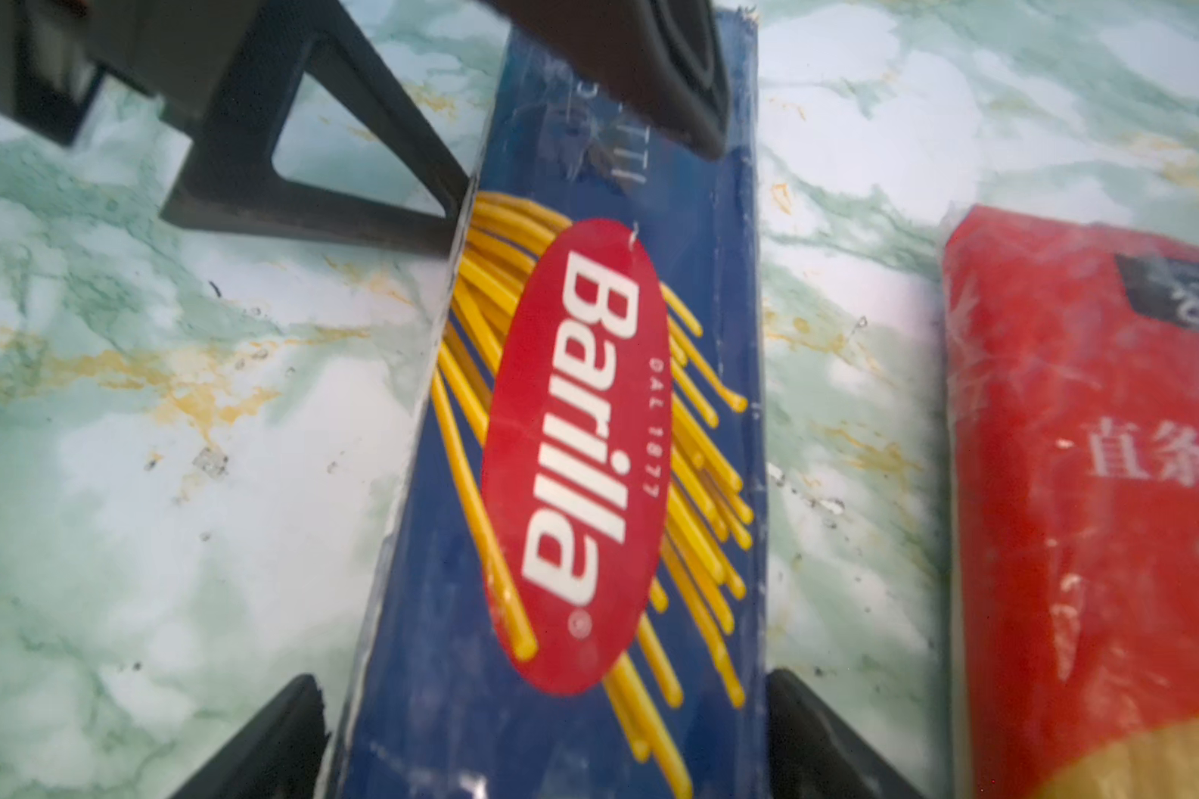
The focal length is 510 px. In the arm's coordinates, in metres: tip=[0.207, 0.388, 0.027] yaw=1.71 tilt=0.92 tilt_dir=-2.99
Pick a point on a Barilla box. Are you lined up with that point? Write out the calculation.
Barilla box: pixel (561, 718)
Where the gripper would land if it went straight down: (533, 700)
Gap right in the image ≈ 0.004 m
Gap up in the image ≈ -0.002 m
Image right, in the arm's axes = (cos(yaw), sin(yaw)) = (cos(1.71), sin(1.71)) = (-0.139, 0.990)
Image up, in the arm's axes = (-sin(yaw), cos(yaw)) = (-0.990, -0.139)
Move = gap right * image right + gap up * image up = 0.004 * (-0.139, 0.990) + (-0.002) * (-0.990, -0.139) = (0.001, 0.004) m
Goal = tip + move = (0.207, 0.388) + (0.001, 0.004) = (0.208, 0.392) m
Length of the move = sqrt(0.001^2 + 0.004^2) = 0.004 m
Lined up (within 0.02 m)? 0.004 < 0.02, so yes
